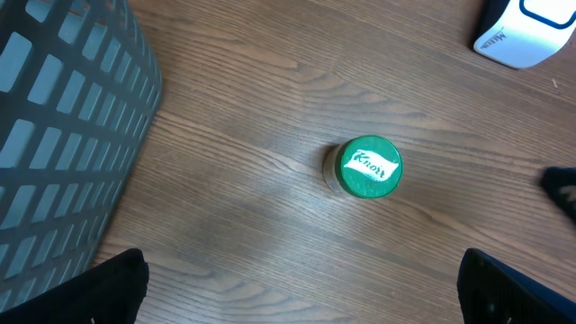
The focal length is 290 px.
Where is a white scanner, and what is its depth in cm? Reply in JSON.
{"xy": [526, 26], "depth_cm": 35.2}
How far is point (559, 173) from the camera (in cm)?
18.0
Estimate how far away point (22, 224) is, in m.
0.173
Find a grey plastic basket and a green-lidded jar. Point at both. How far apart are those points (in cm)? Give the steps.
Grey plastic basket: at (81, 76), depth ≈ 17.9 cm
Green-lidded jar: at (363, 163), depth ≈ 29.4 cm
Offset in the image plane ≈ 21.0 cm
Depth offset = 29.4 - 17.9 = 11.5 cm
Total distance = sqrt(offset in the image plane^2 + depth offset^2) = sqrt(21.0^2 + 11.5^2) = 23.9 cm
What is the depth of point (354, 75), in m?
0.390
